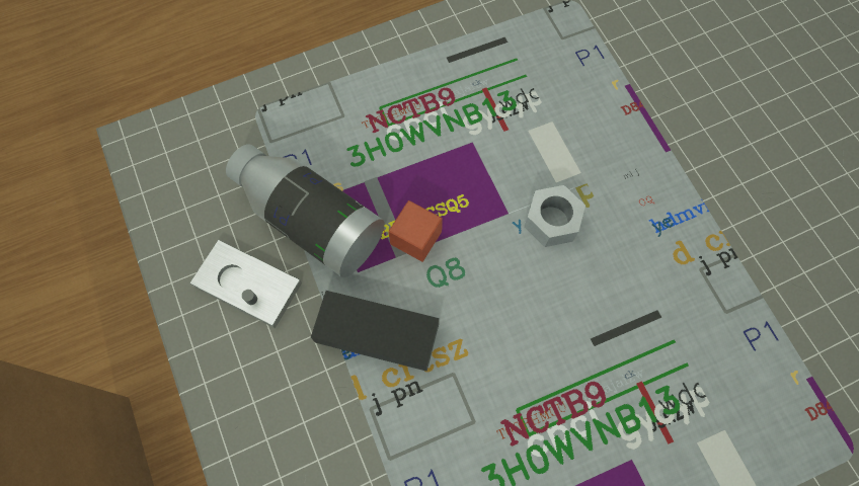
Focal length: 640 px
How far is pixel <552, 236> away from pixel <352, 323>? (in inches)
6.2 in

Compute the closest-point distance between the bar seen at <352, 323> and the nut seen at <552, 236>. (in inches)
3.9 in

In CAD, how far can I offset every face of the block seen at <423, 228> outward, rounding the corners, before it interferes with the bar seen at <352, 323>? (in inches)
1.7 in

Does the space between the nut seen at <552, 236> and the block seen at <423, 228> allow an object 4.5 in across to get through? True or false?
False

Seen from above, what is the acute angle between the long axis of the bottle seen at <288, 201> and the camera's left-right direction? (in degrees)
37°

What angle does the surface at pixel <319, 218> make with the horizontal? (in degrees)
13°

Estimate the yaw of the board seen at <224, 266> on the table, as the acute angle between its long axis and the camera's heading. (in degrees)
63°

